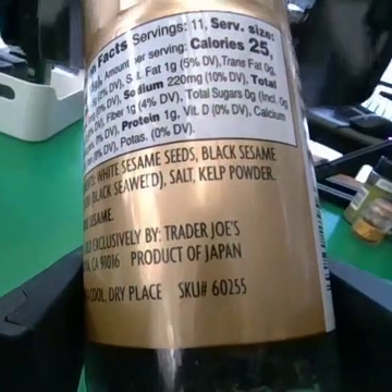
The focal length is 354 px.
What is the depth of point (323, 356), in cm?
6.6
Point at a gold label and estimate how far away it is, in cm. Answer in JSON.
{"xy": [196, 186], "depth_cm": 6.8}
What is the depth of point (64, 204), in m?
0.381
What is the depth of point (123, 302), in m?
0.069
